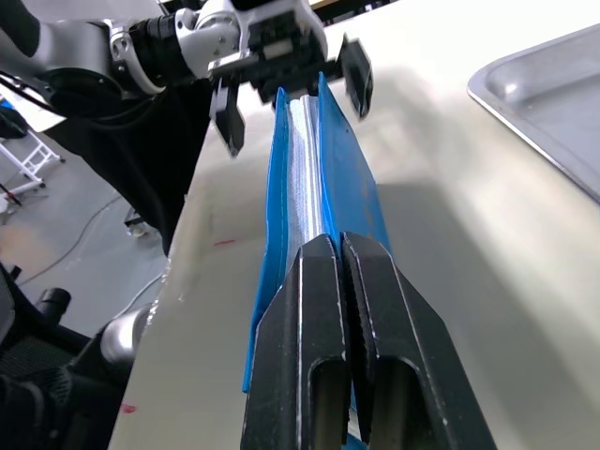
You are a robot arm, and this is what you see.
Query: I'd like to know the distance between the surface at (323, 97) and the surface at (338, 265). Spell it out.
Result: Twelve centimetres
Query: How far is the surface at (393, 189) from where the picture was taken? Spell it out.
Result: Twenty-four centimetres
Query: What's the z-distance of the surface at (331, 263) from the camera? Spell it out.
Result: Seven centimetres
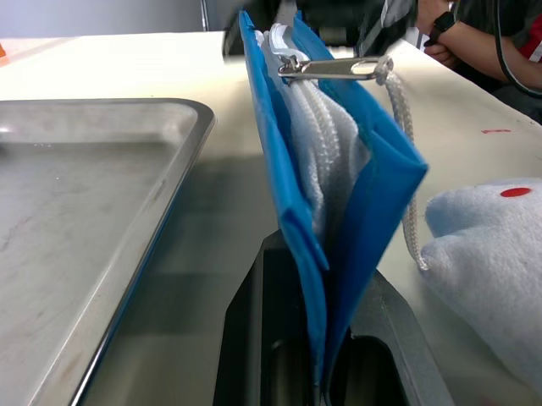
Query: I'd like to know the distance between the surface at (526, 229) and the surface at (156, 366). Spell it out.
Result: Twelve centimetres
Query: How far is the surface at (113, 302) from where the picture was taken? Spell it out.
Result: Eleven centimetres
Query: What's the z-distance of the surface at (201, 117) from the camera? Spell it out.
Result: Twenty-two centimetres
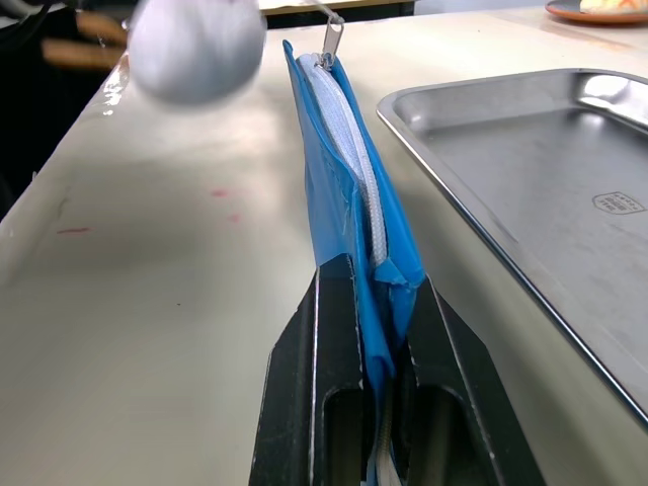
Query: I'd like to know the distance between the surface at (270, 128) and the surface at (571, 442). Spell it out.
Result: Twenty-eight centimetres
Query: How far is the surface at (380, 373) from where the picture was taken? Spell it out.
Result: Six centimetres
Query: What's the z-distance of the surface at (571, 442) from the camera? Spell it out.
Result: Twelve centimetres
